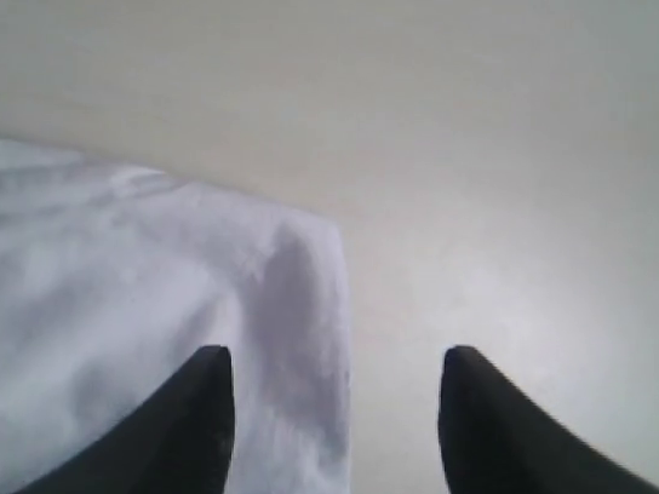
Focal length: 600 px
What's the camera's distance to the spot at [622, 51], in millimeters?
333 mm.

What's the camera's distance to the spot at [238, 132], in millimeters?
205 mm.

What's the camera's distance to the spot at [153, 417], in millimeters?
89 mm.

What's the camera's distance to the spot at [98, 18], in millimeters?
177 mm.

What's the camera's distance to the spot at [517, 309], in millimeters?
296 mm.

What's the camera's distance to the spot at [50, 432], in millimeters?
180 mm.

